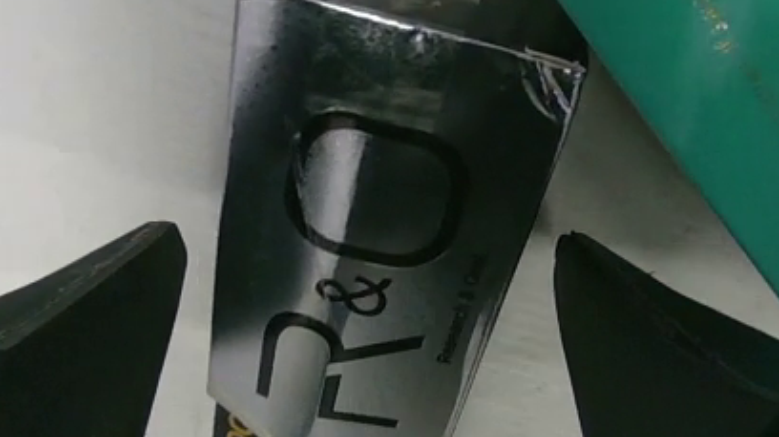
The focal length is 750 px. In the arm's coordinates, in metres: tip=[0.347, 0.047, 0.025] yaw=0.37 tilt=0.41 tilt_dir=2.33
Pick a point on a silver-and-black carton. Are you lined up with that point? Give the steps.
Silver-and-black carton: pixel (359, 344)
Where the gripper would land: (366, 247)
Offset right in the picture ≈ 0.006 m
Offset up in the picture ≈ 0.003 m
Picture right, in the arm's axes = (cos(yaw), sin(yaw)) = (cos(0.37), sin(0.37)) = (0.932, 0.362)
Picture up, in the arm's axes = (-sin(yaw), cos(yaw)) = (-0.362, 0.932)
Move = offset right × picture right + offset up × picture up = 0.006 × (0.932, 0.362) + 0.003 × (-0.362, 0.932) = (0.005, 0.005) m
New position = tip + move = (0.347, 0.047) + (0.005, 0.005) = (0.352, 0.052) m
Length of the move = √(0.005² + 0.005²) = 0.007 m
Lined up (within 0.02 m)? 0.007 < 0.02, so yes
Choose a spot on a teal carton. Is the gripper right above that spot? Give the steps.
Teal carton: pixel (776, 20)
Where the gripper would land: (366, 247)
Offset right in the picture ≈ 0.053 m
Offset up in the picture ≈ 0.062 m
Picture right, in the arm's axes = (cos(yaw), sin(yaw)) = (cos(0.37), sin(0.37)) = (0.932, 0.362)
Picture up, in the arm's axes = (-sin(yaw), cos(yaw)) = (-0.362, 0.932)
Move = offset right × picture right + offset up × picture up = 0.053 × (0.932, 0.362) + 0.062 × (-0.362, 0.932) = (0.027, 0.077) m
New position = tip + move = (0.347, 0.047) + (0.027, 0.077) = (0.374, 0.124) m
Length of the move = √(0.027² + 0.077²) = 0.082 m
Lined up (within 0.02 m)? 0.082 ≥ 0.02, so no
